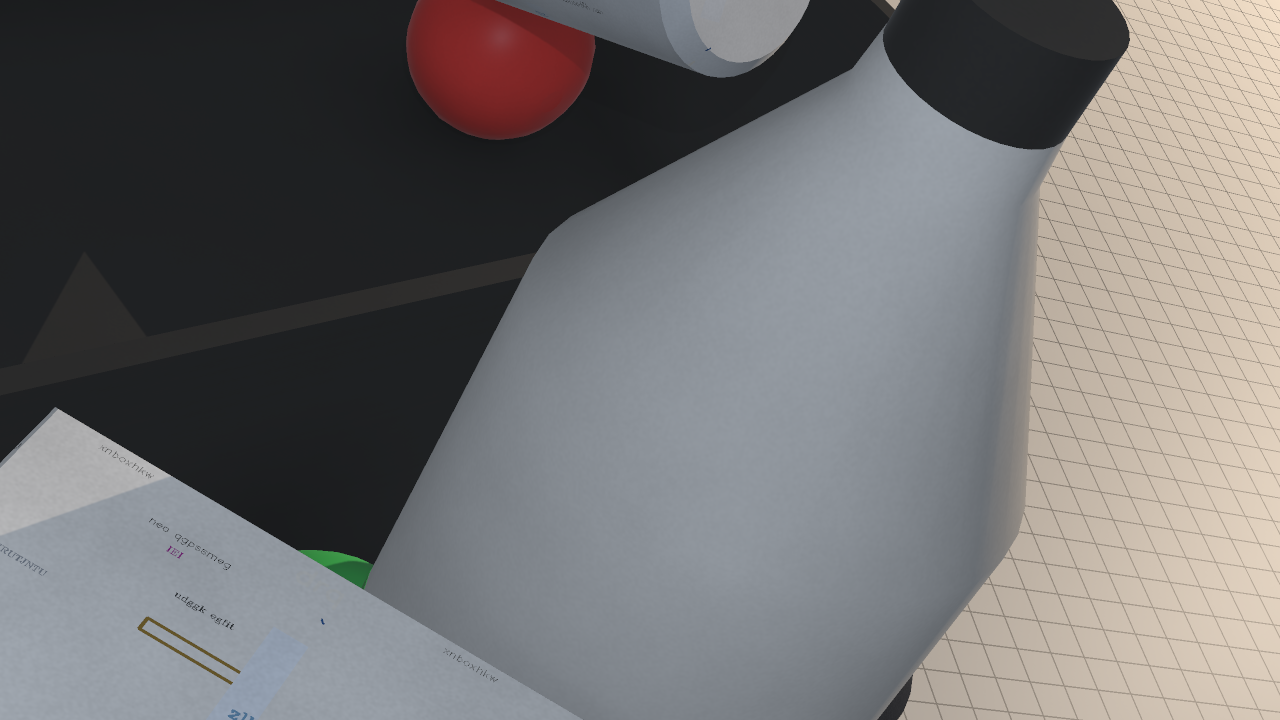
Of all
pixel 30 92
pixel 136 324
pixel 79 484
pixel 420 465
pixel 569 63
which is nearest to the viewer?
pixel 79 484

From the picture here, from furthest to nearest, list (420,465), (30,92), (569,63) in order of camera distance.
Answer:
(569,63)
(30,92)
(420,465)

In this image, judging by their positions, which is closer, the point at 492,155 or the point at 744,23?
the point at 744,23

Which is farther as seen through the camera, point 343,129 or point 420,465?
point 343,129

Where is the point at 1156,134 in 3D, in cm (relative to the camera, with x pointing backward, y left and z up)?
(-100.6, -23.5, 10.3)

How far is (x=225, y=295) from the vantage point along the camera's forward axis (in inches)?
26.04

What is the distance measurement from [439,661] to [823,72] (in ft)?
1.436

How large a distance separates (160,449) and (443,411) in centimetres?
9.0

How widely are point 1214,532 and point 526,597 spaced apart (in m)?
0.513

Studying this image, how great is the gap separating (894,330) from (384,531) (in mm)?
299

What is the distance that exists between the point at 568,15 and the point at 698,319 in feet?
1.208

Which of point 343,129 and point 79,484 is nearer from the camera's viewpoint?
point 79,484

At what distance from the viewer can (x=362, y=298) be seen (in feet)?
1.643

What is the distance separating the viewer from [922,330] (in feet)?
1.017

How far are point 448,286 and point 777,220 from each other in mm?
215

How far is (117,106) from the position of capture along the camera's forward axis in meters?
0.704

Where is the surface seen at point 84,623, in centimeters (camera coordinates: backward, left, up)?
(-30.5, 7.7, -3.6)

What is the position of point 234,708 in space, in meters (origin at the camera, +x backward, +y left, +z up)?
(-0.305, 0.056, -0.048)

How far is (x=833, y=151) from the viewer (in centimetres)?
31.0

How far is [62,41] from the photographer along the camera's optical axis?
2.350 feet

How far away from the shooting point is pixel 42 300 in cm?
62.8

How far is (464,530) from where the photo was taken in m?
0.345

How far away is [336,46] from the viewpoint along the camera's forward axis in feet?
2.556
